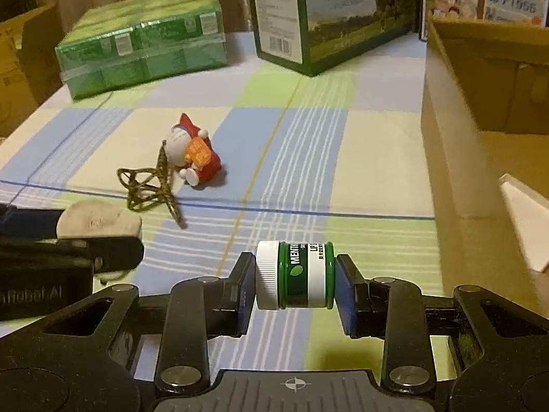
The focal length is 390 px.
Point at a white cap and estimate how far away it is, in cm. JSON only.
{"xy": [268, 250], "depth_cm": 14.3}
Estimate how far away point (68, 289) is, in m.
0.115
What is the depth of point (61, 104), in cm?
54.9
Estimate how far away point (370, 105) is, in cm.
46.6
